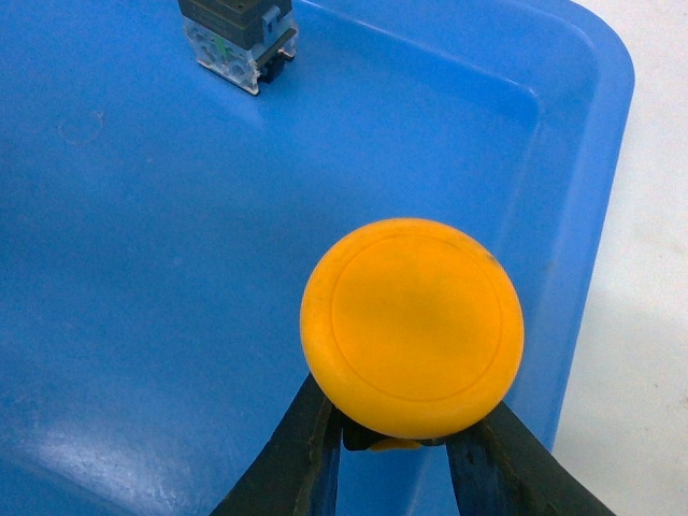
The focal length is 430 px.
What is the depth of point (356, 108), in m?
0.187
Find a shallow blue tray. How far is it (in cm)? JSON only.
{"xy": [175, 203], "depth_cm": 16.3}
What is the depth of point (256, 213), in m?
0.164
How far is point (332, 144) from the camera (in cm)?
17.8
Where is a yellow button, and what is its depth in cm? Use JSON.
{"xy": [412, 319], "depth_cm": 7.3}
